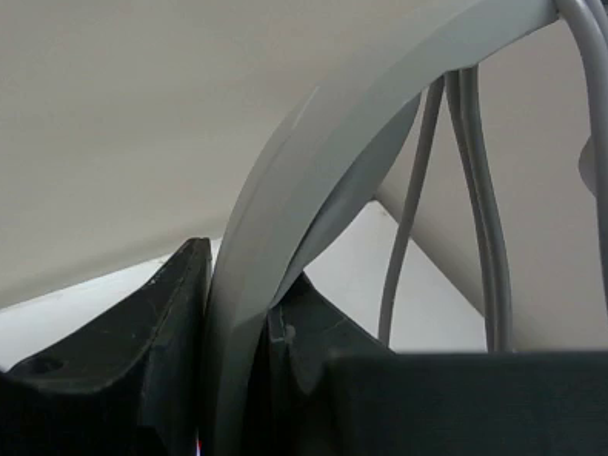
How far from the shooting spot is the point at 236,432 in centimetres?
10.1

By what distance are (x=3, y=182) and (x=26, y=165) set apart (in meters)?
0.030

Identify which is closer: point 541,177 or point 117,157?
point 117,157

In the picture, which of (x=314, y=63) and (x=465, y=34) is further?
(x=314, y=63)

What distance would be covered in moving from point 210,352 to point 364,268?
88.4 centimetres

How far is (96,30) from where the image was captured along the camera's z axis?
0.545 m

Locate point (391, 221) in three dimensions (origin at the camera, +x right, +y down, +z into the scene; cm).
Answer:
(15.4, -1.4, 108.0)

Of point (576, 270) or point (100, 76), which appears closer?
point (100, 76)

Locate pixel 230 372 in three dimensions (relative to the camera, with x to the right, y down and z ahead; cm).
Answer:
(-1.2, 2.3, 9.9)

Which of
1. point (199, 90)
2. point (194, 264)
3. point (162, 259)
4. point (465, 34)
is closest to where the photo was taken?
point (465, 34)

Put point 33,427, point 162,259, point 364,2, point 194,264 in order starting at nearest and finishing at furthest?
1. point 33,427
2. point 194,264
3. point 364,2
4. point 162,259

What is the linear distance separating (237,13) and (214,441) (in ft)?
1.947

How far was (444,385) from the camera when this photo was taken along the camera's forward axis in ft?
0.111

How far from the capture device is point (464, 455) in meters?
0.032

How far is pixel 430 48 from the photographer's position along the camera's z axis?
97mm

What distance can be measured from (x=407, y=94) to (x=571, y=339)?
0.914 meters

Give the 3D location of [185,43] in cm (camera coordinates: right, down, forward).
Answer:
(-12.5, -19.4, 61.9)

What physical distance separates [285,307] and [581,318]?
0.894 m

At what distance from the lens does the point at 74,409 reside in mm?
44

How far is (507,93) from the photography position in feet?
2.935

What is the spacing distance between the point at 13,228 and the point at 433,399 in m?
0.717

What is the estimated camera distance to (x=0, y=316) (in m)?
0.732

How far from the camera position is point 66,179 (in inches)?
25.92
